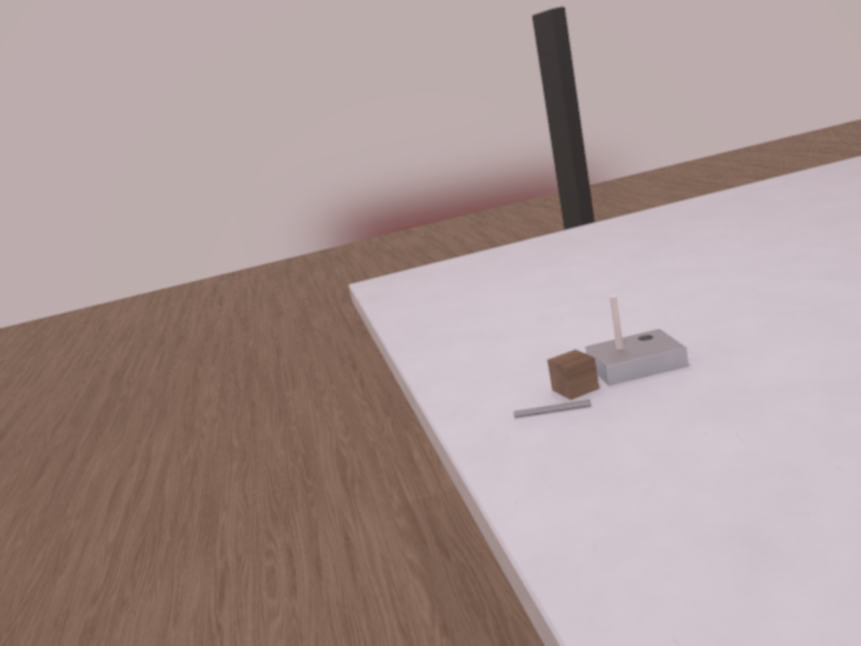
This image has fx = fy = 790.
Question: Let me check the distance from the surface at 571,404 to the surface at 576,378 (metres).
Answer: roughly 0.028 m

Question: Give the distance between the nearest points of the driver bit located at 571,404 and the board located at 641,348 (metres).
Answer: roughly 0.037 m

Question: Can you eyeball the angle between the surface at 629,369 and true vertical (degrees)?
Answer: roughly 0°

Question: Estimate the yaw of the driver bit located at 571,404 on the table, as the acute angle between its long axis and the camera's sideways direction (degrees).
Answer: roughly 4°

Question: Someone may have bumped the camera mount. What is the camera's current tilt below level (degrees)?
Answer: roughly 17°

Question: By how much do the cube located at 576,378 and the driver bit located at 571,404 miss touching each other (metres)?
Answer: roughly 0.014 m

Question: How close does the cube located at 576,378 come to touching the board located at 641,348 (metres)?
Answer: roughly 0.009 m

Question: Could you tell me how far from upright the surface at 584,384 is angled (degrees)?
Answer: roughly 0°

